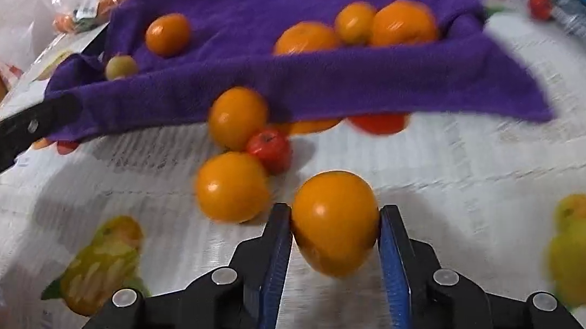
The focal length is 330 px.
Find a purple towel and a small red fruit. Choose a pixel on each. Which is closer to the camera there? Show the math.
Purple towel: pixel (274, 15), depth: about 29.4 cm
Small red fruit: pixel (268, 149), depth: about 16.0 cm
Compare the depths: 16.0 < 29.4
Closer: small red fruit
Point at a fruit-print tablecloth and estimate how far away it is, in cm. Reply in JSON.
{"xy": [491, 171], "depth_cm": 15.6}
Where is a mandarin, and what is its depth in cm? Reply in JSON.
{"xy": [335, 229], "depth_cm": 10.5}
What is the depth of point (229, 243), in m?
0.143
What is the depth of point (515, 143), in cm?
16.7
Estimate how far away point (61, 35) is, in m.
0.399
